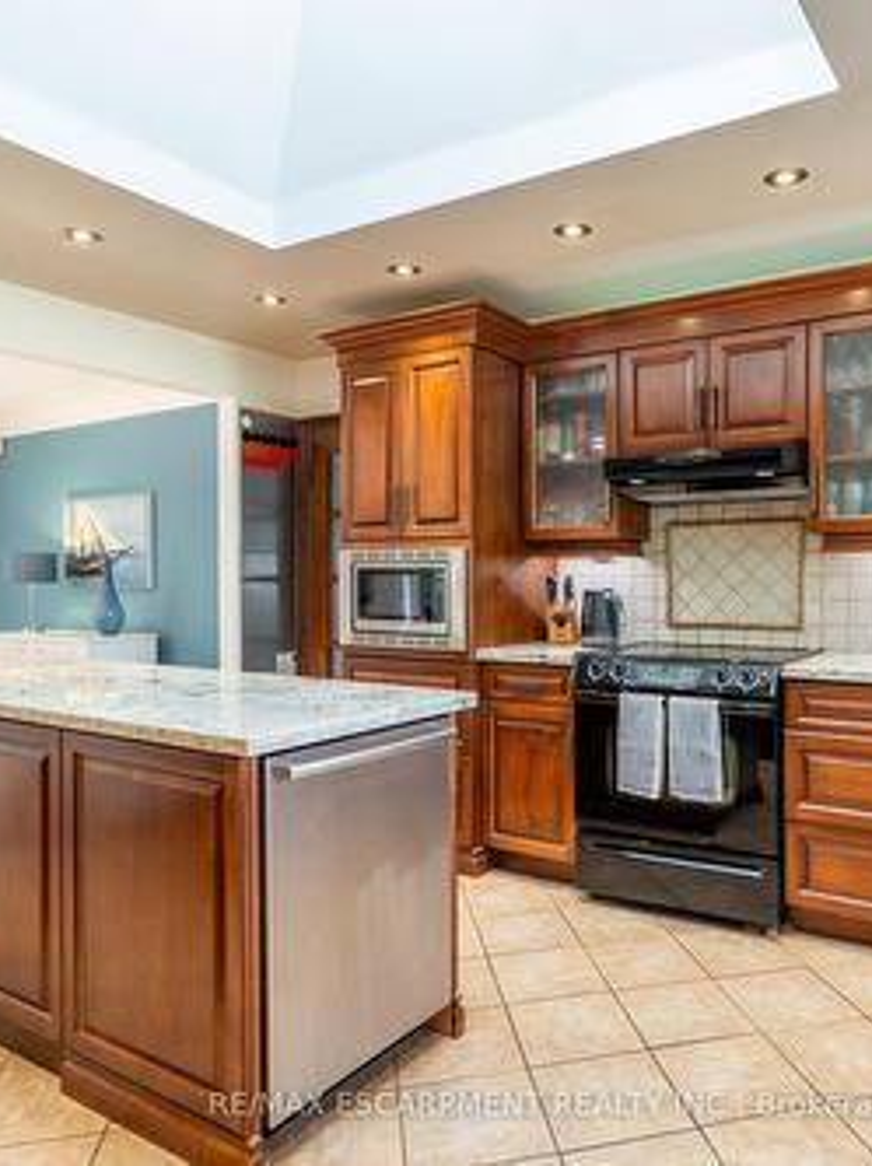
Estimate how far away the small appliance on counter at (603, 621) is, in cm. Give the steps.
Edges: (600, 587), (600, 647)
True span ≈ 26.6 cm
Apparent span = 647 − 587 = 60 px
Focal length ≈ 850 px
Depth = focal length × true span ÷ apparent span = 850 × 26.6 ÷ 60 = 376.8 cm
